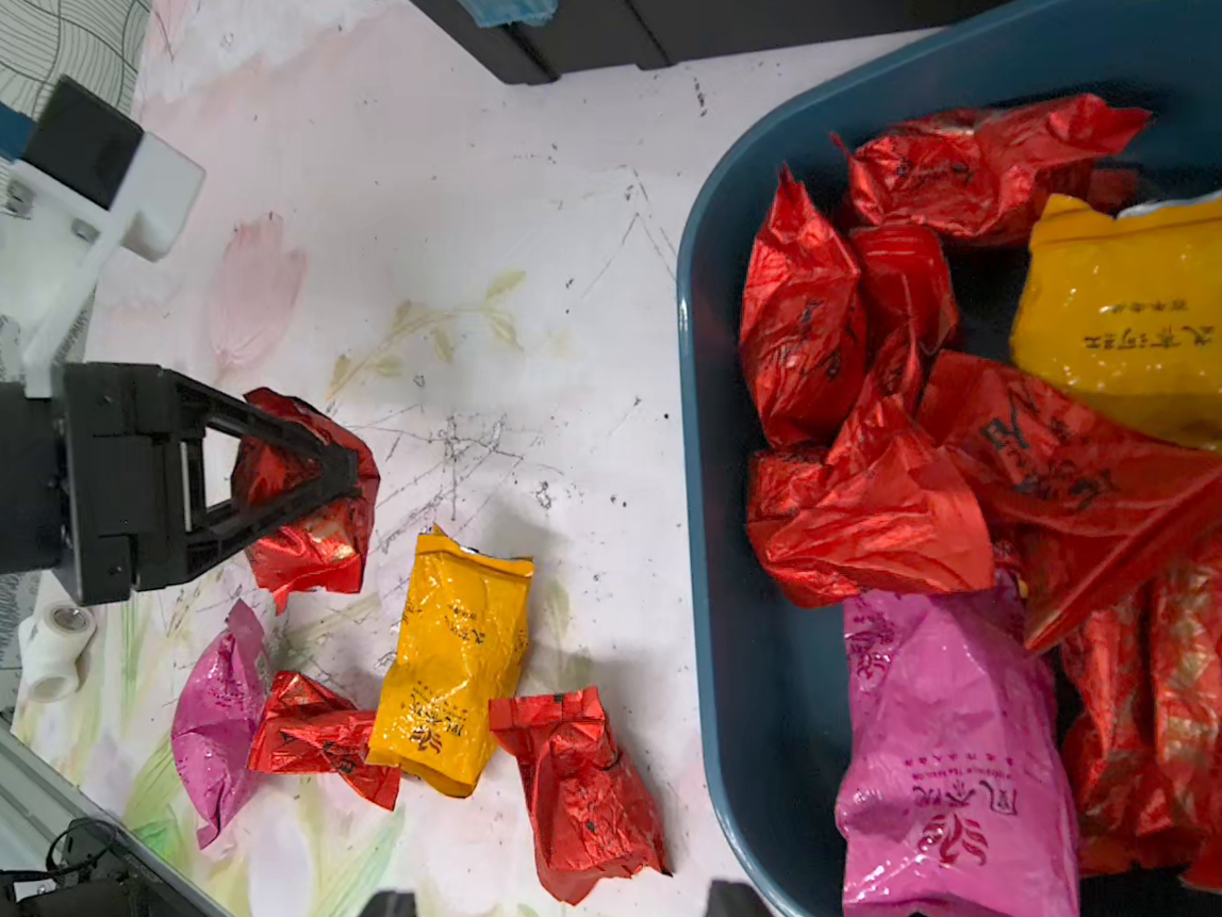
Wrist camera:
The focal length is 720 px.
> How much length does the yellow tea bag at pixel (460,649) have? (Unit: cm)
Roughly 10.2 cm.
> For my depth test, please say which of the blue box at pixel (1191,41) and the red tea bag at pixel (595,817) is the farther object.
The red tea bag.
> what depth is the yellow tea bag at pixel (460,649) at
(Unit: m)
Roughly 0.324 m.
